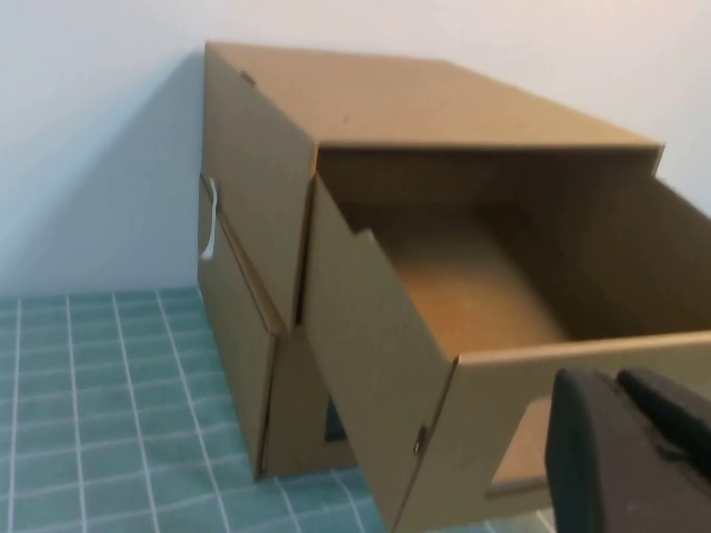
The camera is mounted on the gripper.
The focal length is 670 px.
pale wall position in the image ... 100,144
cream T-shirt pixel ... not in view
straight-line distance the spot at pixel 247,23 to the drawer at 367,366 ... 0.418 m
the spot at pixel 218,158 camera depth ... 0.618 m
